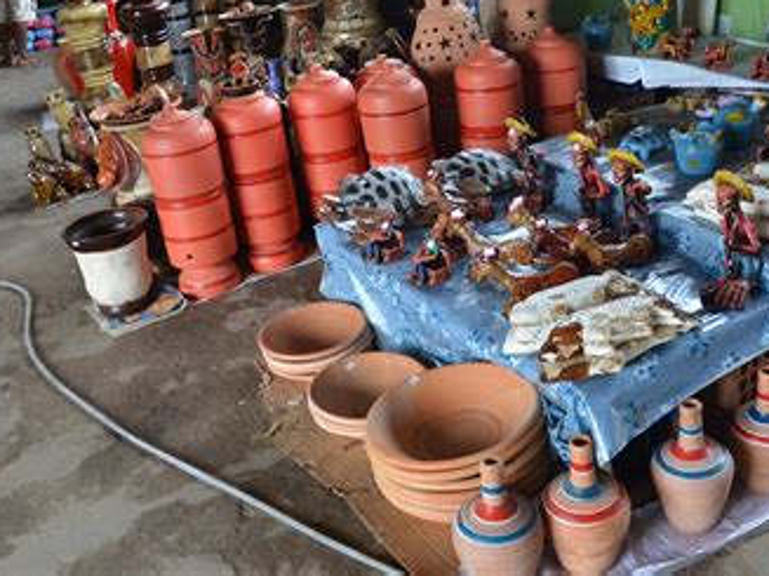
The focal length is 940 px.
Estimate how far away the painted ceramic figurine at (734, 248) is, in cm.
231.2
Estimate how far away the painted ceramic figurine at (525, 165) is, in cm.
303.9
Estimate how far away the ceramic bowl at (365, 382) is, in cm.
263.1
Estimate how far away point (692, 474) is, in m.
2.018
